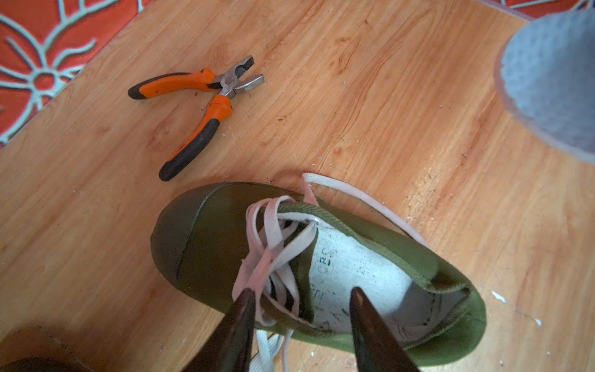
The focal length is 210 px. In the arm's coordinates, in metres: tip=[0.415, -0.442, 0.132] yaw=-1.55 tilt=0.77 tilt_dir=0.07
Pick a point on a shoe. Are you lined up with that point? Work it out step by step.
Shoe: pixel (238, 235)
Going straight down, the gripper lands at: (307, 272)
Offset right in the picture ~ -0.052 m
Offset up in the picture ~ 0.029 m
Picture right, in the arm's axes = (cos(yaw), sin(yaw)) = (cos(-1.55), sin(-1.55)) = (0.021, -1.000)
Picture up, in the arm's axes = (-sin(yaw), cos(yaw)) = (1.000, 0.021)
Move = offset right * picture right + offset up * picture up = -0.052 * (0.021, -1.000) + 0.029 * (1.000, 0.021) = (0.028, 0.053) m
New position = tip + move = (0.415, -0.442) + (0.028, 0.053) = (0.443, -0.389) m
Length of the move = sqrt(0.028**2 + 0.053**2) = 0.060 m
Lined up (within 0.02 m)? 0.060 >= 0.02, so no
